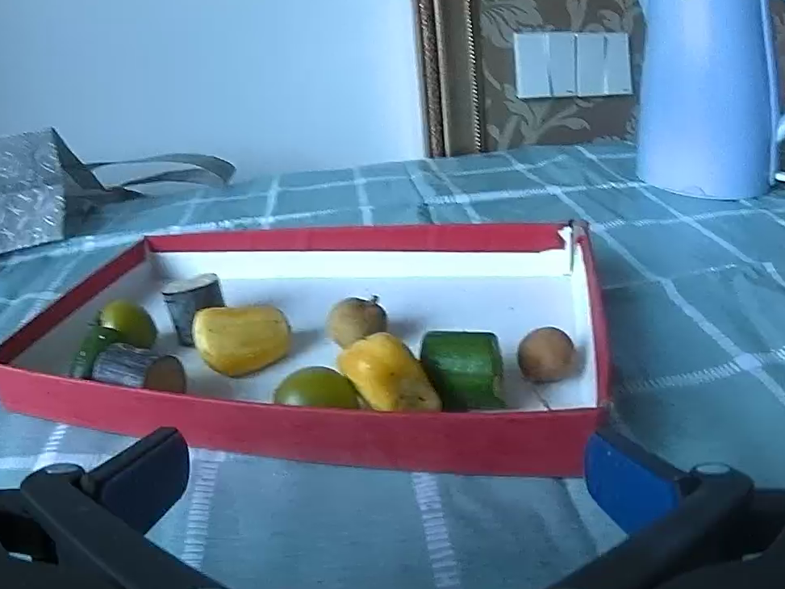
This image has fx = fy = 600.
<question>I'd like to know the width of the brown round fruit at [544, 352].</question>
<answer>Best guess: 2.7 cm.</answer>
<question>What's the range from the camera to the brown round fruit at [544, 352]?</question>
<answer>Depth: 26.9 cm.</answer>
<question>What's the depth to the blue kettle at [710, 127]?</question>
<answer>It's roughly 50.0 cm from the lens.</answer>
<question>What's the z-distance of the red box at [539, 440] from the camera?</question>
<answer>The red box at [539, 440] sits about 21.4 cm away.</answer>
